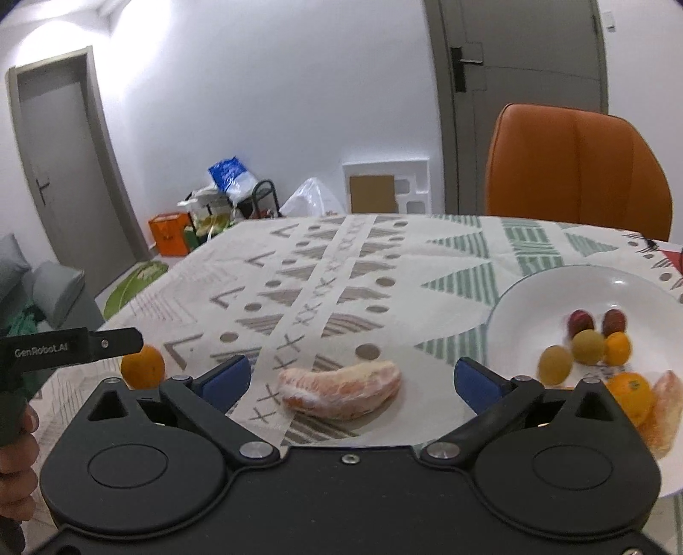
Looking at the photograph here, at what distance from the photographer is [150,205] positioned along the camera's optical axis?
2325 mm

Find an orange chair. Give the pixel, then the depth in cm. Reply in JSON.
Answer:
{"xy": [576, 171], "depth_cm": 53.0}

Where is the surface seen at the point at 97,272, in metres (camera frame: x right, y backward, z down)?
(-2.102, -2.032, -0.079)

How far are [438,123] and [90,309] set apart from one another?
6.367 ft

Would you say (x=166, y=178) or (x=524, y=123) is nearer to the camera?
(x=524, y=123)

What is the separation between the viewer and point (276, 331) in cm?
27.3

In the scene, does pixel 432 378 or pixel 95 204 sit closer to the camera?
pixel 432 378

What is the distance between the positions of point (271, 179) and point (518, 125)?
160.4cm

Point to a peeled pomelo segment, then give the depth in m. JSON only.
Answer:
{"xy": [340, 389], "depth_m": 0.196}

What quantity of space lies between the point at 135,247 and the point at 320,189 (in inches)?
74.71

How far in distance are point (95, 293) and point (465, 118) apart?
2891 mm

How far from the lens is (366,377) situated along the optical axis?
20.3cm

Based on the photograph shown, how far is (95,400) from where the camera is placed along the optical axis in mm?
62

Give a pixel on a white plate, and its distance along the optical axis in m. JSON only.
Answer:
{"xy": [555, 286], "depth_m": 0.222}

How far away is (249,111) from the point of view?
1.637 m

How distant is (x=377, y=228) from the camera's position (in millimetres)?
424

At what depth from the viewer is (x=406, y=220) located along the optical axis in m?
0.436

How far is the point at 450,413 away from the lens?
0.602 feet

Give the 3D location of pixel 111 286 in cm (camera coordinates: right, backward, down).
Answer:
(-204.1, -215.1, 3.5)
